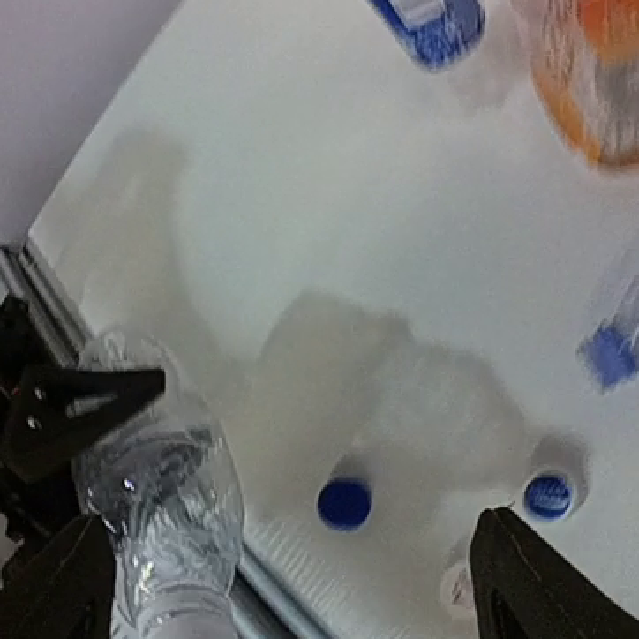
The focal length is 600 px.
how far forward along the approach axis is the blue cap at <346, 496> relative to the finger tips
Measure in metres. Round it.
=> approximately 0.18 m
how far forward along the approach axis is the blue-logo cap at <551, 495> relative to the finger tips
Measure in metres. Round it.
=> approximately 0.12 m
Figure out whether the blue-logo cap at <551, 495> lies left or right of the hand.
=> right
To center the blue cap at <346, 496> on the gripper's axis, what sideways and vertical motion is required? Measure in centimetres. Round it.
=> 4 cm right and 19 cm down
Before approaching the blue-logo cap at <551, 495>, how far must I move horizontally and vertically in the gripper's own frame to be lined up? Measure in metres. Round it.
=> 0.13 m right and 0.14 m down
